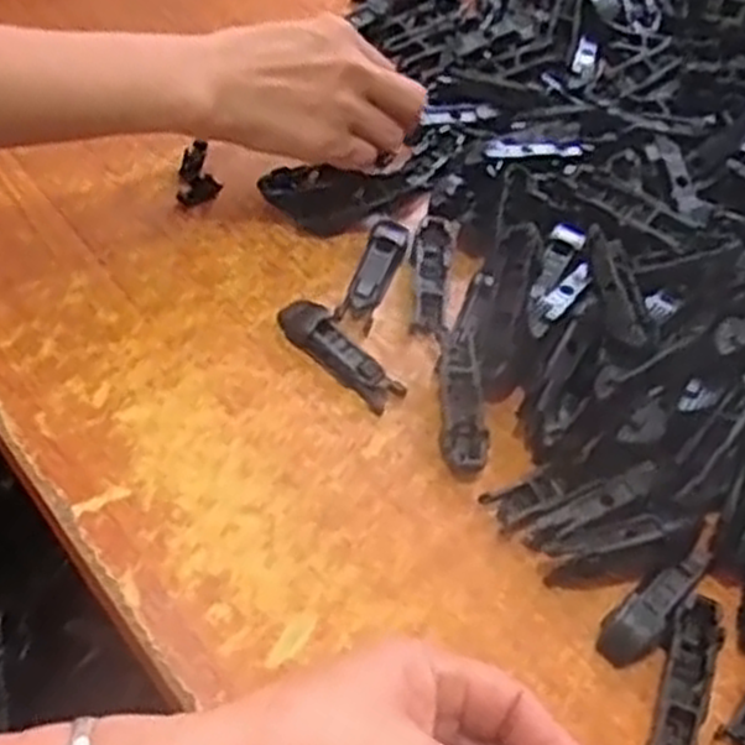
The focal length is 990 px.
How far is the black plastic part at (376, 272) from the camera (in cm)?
51.3
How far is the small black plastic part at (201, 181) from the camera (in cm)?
54.8
